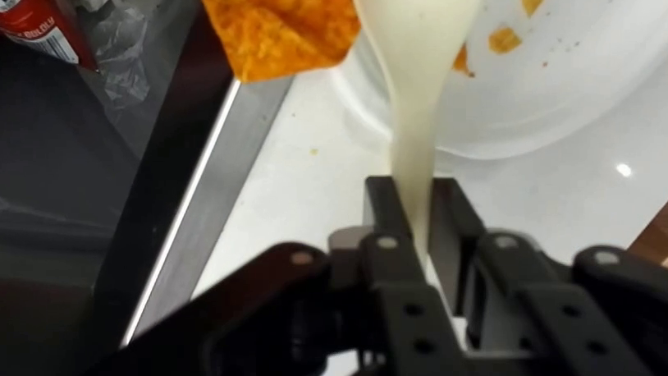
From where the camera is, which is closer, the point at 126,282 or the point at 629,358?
the point at 629,358

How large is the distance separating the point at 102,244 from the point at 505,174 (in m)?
0.297

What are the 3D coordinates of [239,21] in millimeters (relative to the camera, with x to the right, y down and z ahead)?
(-27, -48, 170)

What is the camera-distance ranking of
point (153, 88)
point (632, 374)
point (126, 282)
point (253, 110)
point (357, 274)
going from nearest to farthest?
point (632, 374)
point (357, 274)
point (253, 110)
point (126, 282)
point (153, 88)

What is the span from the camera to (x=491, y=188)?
25.0 cm

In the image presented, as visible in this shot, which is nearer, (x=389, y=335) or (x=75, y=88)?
(x=389, y=335)

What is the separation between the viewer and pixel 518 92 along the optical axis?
22.1 cm

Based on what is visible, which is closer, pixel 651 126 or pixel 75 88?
pixel 651 126

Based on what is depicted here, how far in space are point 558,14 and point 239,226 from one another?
0.439 ft

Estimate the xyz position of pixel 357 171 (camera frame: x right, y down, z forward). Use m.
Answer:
(0.008, -0.006, 0.221)

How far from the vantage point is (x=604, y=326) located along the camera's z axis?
9.8cm

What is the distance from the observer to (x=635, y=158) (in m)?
0.268

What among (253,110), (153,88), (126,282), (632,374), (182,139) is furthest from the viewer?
(153,88)

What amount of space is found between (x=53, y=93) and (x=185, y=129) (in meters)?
0.304

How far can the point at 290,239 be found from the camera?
0.230 m

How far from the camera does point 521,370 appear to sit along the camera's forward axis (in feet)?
0.316

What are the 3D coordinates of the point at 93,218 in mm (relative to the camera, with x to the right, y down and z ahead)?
(-172, 22, 422)

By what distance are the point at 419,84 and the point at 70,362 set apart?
0.198 metres

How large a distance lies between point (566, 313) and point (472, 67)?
0.125 metres

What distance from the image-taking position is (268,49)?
172 mm

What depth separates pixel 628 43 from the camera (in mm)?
224

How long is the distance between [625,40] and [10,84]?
42.3 centimetres

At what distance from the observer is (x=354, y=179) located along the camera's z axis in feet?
0.731
